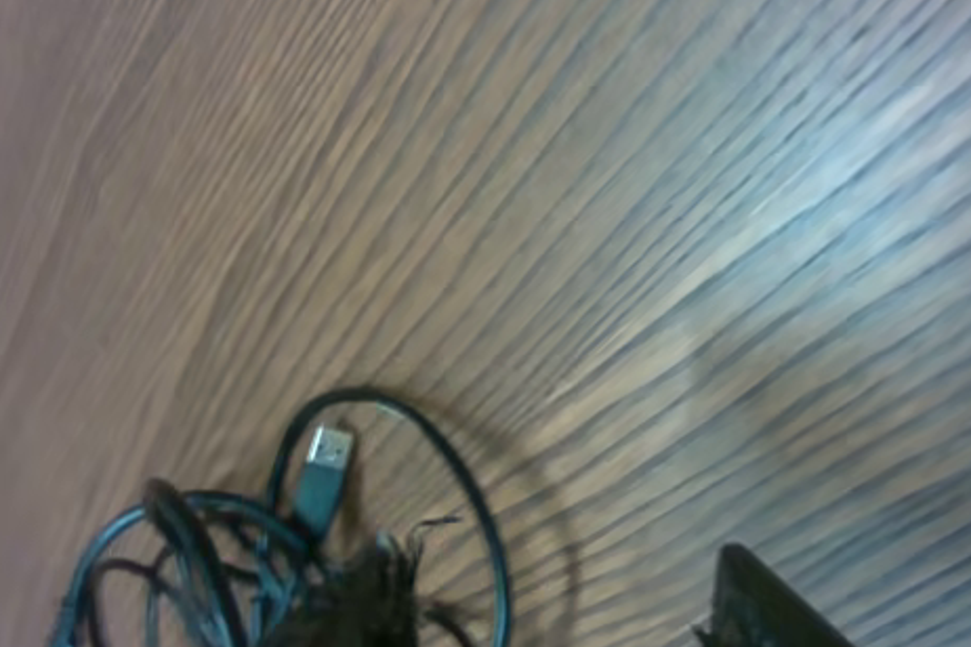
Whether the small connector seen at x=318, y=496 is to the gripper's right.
no
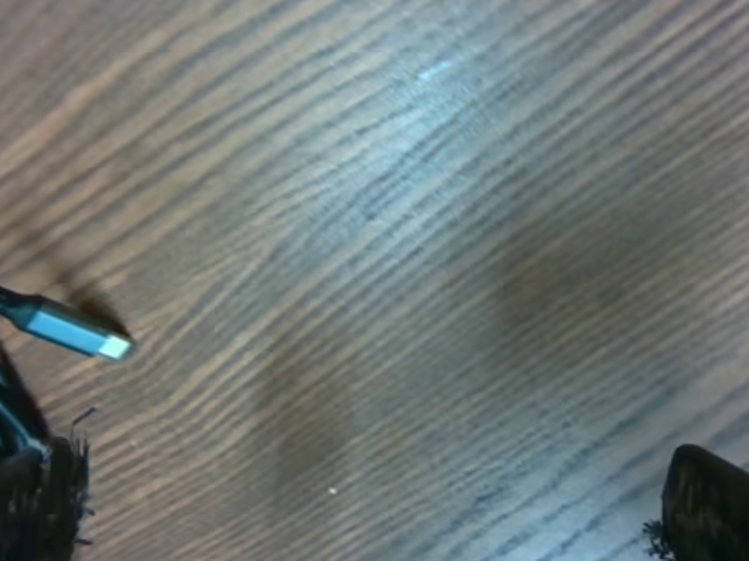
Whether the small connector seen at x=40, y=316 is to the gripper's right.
no
